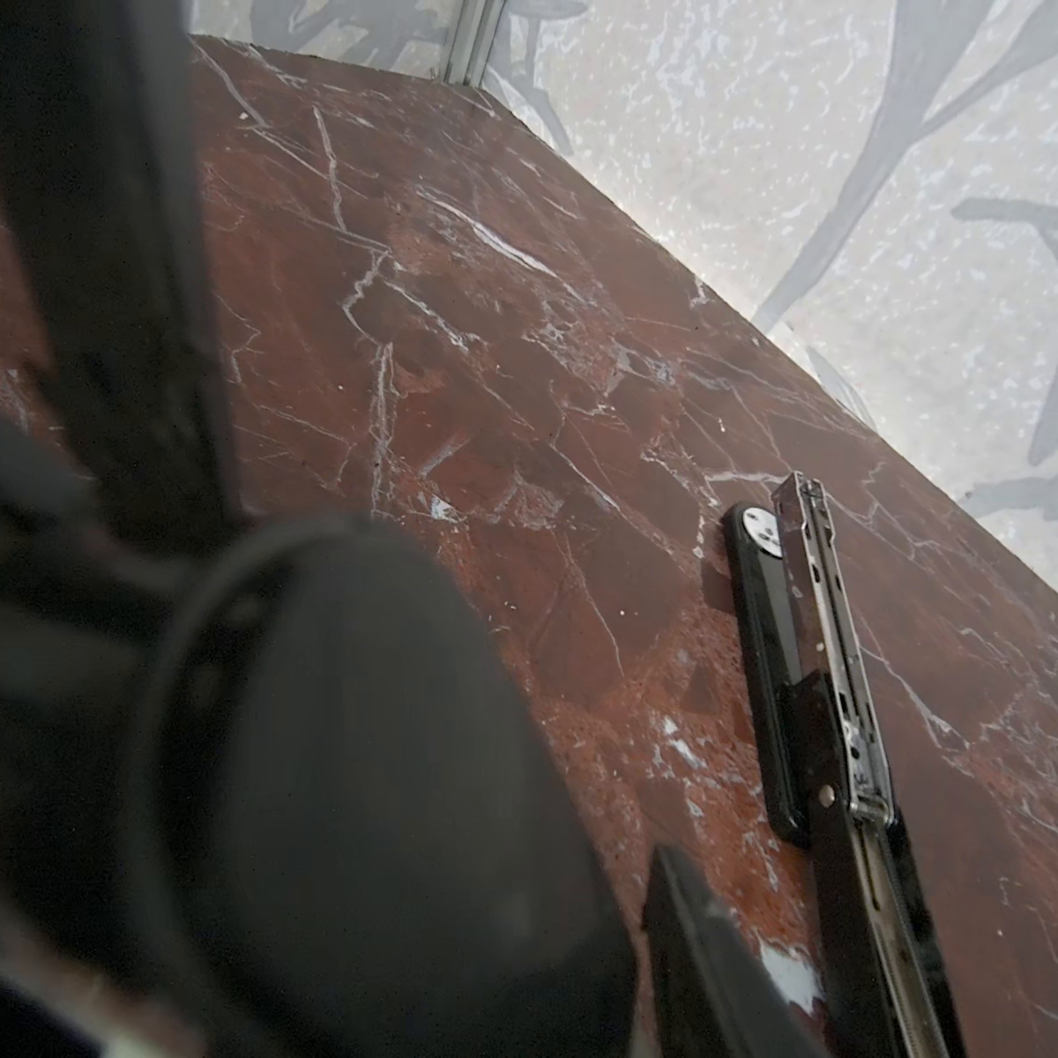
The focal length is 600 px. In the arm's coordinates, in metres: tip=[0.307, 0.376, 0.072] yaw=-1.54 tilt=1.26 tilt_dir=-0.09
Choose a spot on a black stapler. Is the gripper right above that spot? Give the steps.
Black stapler: at (821, 686)
Going straight down, the gripper lands at: (414, 961)
Gap right in the picture ≈ 0.129 m
Gap up in the picture ≈ 0.078 m
Picture right, in the arm's axes = (cos(yaw), sin(yaw)) = (cos(-1.54), sin(-1.54)) = (0.031, -1.000)
Picture up, in the arm's axes = (-sin(yaw), cos(yaw)) = (1.000, 0.031)
Move = gap right · picture right + gap up · picture up = 0.129 · (0.031, -1.000) + 0.078 · (1.000, 0.031) = (0.082, -0.127) m
Target = tip + move = (0.307, 0.376) + (0.082, -0.127) = (0.389, 0.249) m
Length of the move = √(0.082² + (-0.127)²) = 0.151 m
Lined up (within 0.02 m)? 0.151 ≥ 0.02, so no
